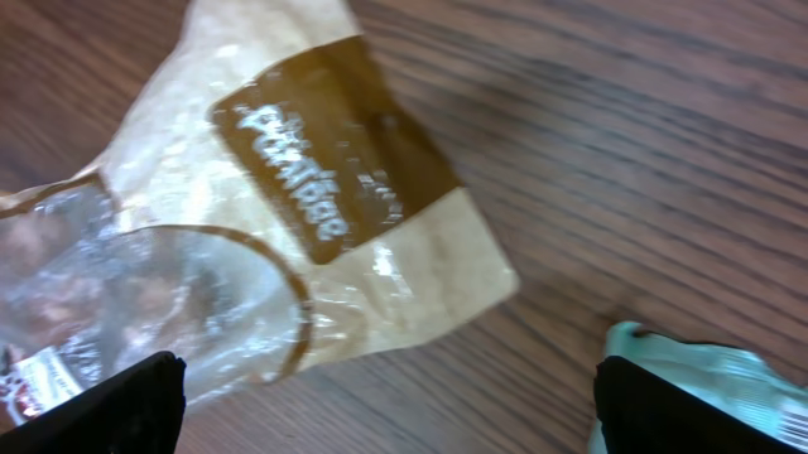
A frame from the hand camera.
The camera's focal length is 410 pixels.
Would the horizontal pixel coordinate of the centre be larger than that of the teal packet @ (720, 372)? no
If the gripper must move away from the teal packet @ (720, 372), should it shift left or right in this view? left
